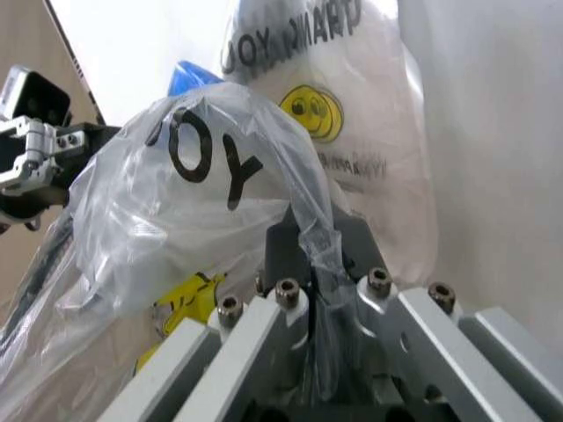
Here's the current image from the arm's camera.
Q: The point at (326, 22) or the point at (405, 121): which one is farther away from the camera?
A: The point at (326, 22)
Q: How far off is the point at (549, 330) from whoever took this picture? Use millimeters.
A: Approx. 360mm
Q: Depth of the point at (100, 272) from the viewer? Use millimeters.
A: Approx. 150mm
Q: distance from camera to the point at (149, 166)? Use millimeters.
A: Approx. 144mm
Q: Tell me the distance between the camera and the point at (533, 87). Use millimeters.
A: Approx. 280mm
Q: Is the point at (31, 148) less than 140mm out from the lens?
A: No
